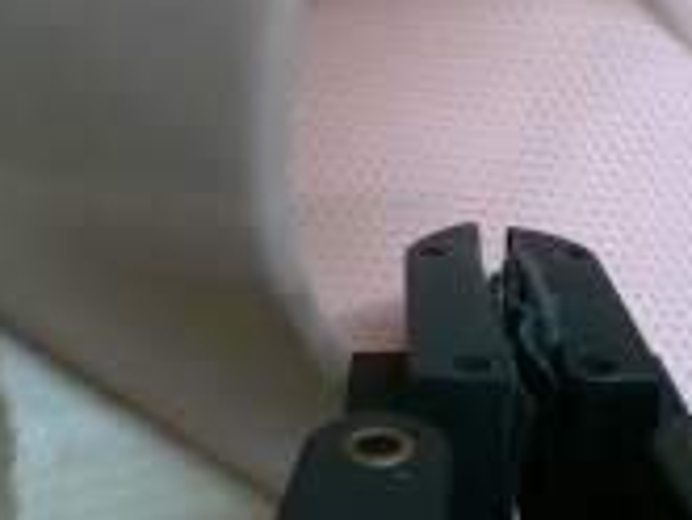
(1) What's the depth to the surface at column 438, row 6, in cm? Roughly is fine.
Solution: 16 centimetres
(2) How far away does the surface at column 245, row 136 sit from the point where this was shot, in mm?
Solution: 92 millimetres
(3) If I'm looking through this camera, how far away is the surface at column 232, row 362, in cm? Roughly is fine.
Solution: 11 centimetres
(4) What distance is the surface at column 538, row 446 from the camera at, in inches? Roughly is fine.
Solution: 3 inches
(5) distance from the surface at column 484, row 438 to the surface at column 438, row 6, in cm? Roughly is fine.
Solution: 10 centimetres
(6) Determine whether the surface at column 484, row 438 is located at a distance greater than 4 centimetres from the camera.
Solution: yes
